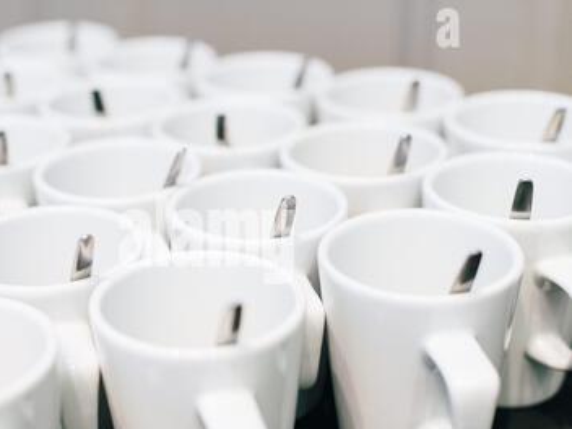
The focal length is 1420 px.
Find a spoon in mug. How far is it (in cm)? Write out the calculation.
Position in the image: (83, 259)
Endpoints: (78, 280), (88, 234)
Apparent size = √((88 − 78)² + (280 − 234)²) = 47 px
Actual size ≈ 2.1 cm
Distance from the camera = focal length × actual size ÷ apparent size = 1420 × 2.1 ÷ 47 = 63.4 cm
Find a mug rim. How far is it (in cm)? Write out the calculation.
Position in the image: (207, 351)
Endpoints: (90, 309), (304, 309)
Apparent size = 304 − 90 = 214 px
Actual size ≈ 8.4 cm
Distance from the camera = focal length × actual size ÷ apparent size = 1420 × 8.4 ÷ 214 = 55.7 cm
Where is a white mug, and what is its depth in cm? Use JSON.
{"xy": [416, 343], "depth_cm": 57.7}
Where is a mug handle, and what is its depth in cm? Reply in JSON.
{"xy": [462, 400], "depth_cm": 55.2}
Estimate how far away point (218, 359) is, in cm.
53.8
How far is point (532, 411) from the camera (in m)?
0.675
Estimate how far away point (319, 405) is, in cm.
68.3
